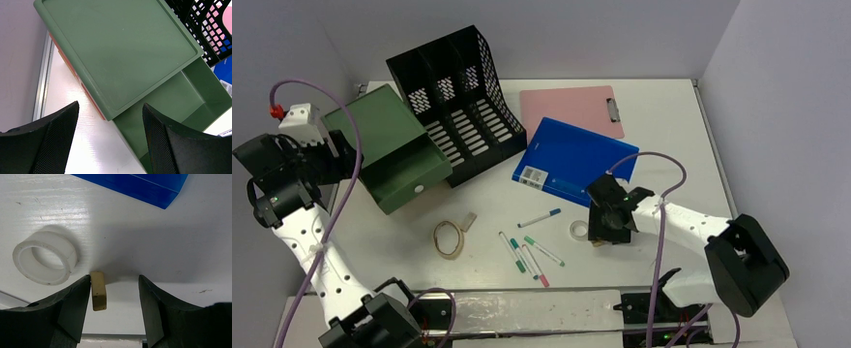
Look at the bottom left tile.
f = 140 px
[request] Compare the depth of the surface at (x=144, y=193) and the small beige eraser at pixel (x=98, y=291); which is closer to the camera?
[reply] surface at (x=144, y=193)
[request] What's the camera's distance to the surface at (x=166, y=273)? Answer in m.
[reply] 0.143
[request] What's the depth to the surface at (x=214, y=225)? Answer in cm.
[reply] 11.3
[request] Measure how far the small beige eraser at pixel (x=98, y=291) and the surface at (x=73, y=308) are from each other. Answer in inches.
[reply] 1.4
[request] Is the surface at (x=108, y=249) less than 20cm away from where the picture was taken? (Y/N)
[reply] Y
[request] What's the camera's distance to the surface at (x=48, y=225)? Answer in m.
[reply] 0.122
